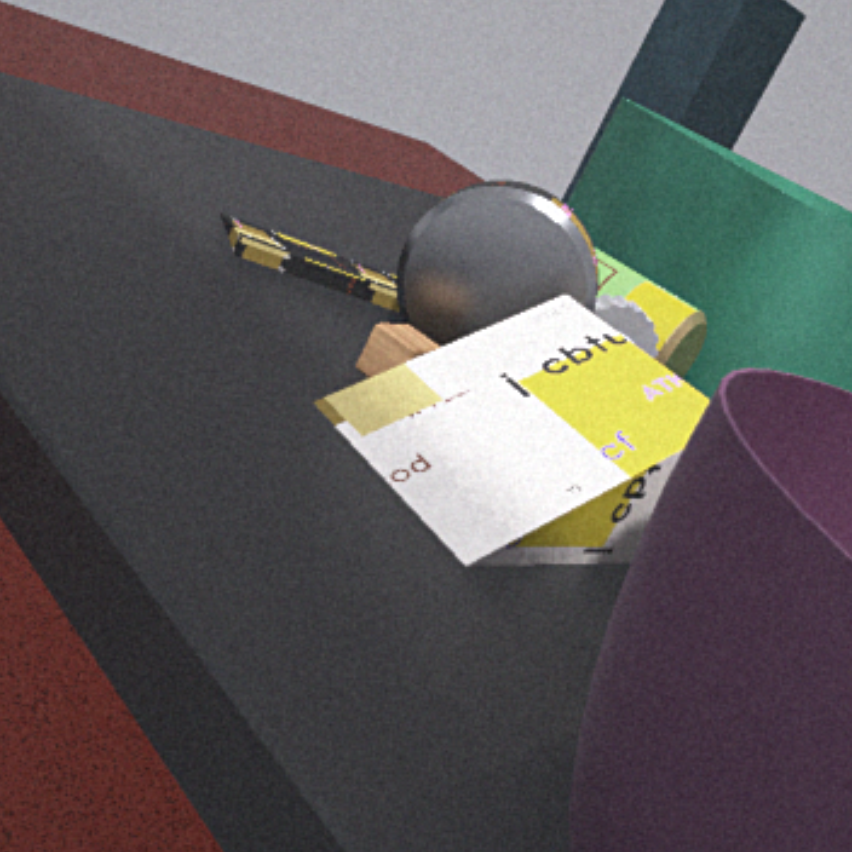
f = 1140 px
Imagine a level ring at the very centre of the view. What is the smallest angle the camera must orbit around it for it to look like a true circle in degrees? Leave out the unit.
70

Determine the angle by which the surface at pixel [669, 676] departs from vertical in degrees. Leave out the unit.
7

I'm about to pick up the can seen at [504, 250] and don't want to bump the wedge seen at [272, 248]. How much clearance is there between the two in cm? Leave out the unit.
2.1

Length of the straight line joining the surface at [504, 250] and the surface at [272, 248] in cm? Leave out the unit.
10.8

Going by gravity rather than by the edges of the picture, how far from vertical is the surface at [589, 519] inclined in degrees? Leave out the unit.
0

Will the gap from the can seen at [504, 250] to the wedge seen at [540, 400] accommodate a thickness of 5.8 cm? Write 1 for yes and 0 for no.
0

